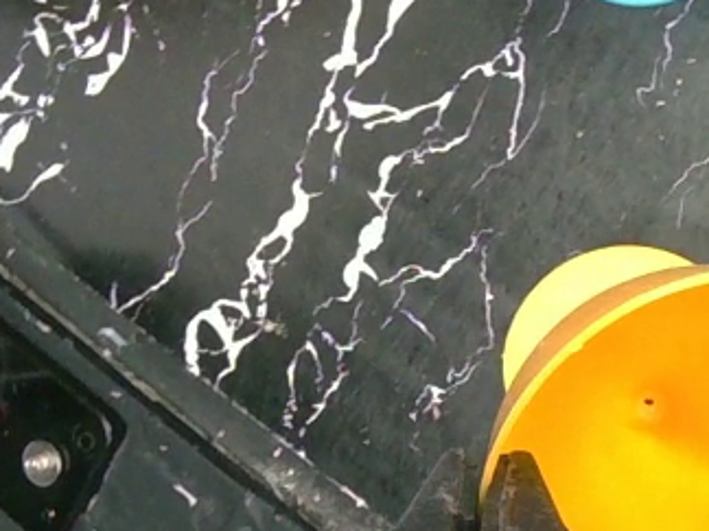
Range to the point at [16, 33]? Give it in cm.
44.2 centimetres
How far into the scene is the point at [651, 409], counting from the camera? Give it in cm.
19.3 centimetres
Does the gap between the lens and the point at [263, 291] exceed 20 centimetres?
Yes
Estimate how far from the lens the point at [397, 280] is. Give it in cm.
36.1 centimetres
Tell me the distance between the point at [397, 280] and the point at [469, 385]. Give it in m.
0.048 metres
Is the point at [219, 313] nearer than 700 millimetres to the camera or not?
Yes
